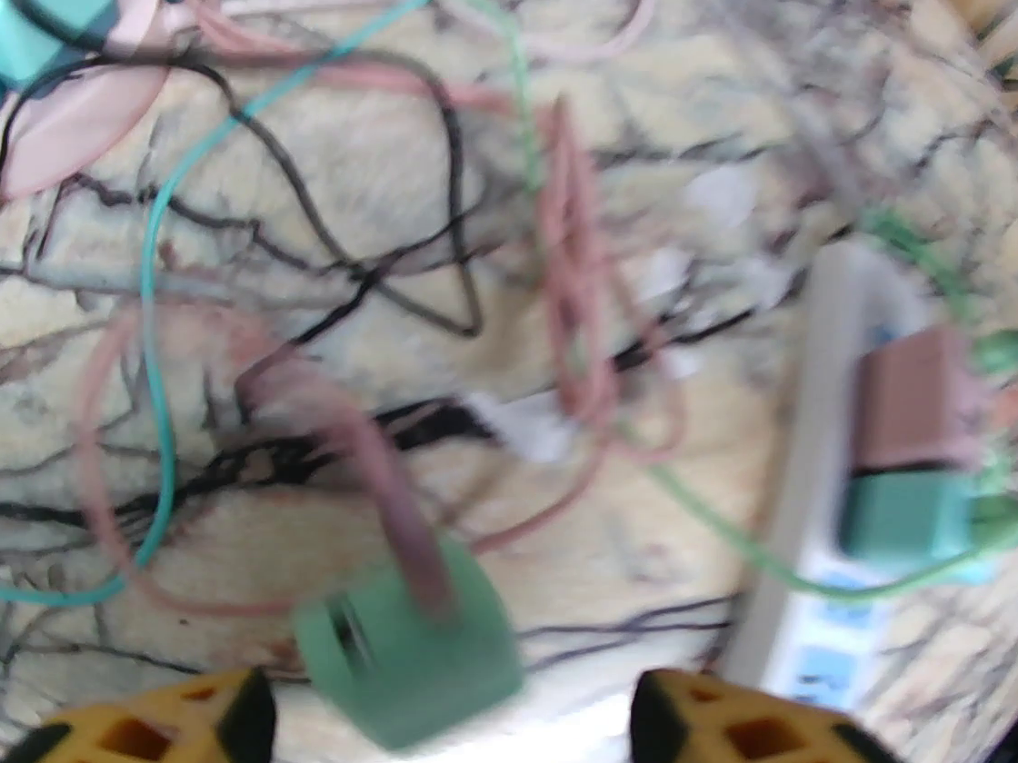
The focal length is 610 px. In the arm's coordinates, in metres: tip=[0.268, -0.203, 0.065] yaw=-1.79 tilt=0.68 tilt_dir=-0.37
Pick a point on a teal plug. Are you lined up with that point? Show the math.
Teal plug: pixel (408, 676)
Where the gripper would land if lowered straight down: (413, 663)
Offset right in the image ≈ -0.001 m
Offset up in the image ≈ -0.003 m
Image right, in the arm's axes = (cos(yaw), sin(yaw)) = (cos(-1.79), sin(-1.79)) = (-0.217, -0.976)
Image up, in the arm's axes = (-sin(yaw), cos(yaw)) = (0.976, -0.217)
Move = offset right × image right + offset up × image up = -0.001 × (-0.217, -0.976) + (-0.003) × (0.976, -0.217) = (-0.003, 0.002) m
Target = tip + move = (0.268, -0.203) + (-0.003, 0.002) = (0.265, -0.201) m
Distance to move = √((-0.003)² + 0.002²) = 0.004 m
Lined up (within 0.02 m)? 0.004 < 0.02, so yes
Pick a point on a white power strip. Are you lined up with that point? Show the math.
White power strip: pixel (800, 647)
Where the gripper would land if lowered straight down: (413, 663)
Offset right in the image ≈ 0.114 m
Offset up in the image ≈ -0.016 m (as if seen from straight overhead; perspective puts the point's pixel above the landing spot)
Image right, in the arm's axes = (cos(yaw), sin(yaw)) = (cos(-1.79), sin(-1.79)) = (-0.217, -0.976)
Image up, in the arm's axes = (-sin(yaw), cos(yaw)) = (0.976, -0.217)
Move = offset right × image right + offset up × image up = 0.114 × (-0.217, -0.976) + (-0.016) × (0.976, -0.217) = (-0.040, -0.108) m
Target = tip + move = (0.268, -0.203) + (-0.040, -0.108) = (0.228, -0.311) m
Distance to move = √((-0.040)² + (-0.108)²) = 0.115 m
Lined up (within 0.02 m)? 0.115 ≥ 0.02, so no
